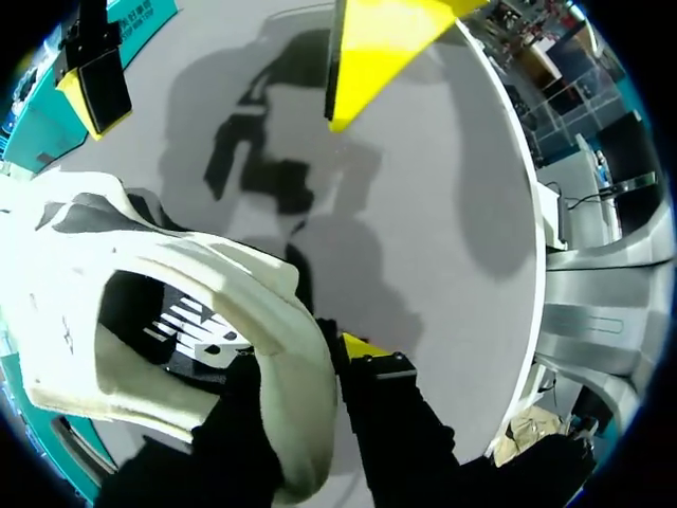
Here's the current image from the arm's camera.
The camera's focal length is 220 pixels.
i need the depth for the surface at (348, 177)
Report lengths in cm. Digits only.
16.4
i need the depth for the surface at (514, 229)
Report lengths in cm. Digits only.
18.6
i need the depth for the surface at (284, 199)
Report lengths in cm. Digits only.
15.8
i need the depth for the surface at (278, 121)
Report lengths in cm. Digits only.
16.1
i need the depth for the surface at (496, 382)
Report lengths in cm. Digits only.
17.3
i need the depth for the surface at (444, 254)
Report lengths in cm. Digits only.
17.0
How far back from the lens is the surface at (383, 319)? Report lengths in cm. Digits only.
16.1
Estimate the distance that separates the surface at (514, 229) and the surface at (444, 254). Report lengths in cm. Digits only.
11.3
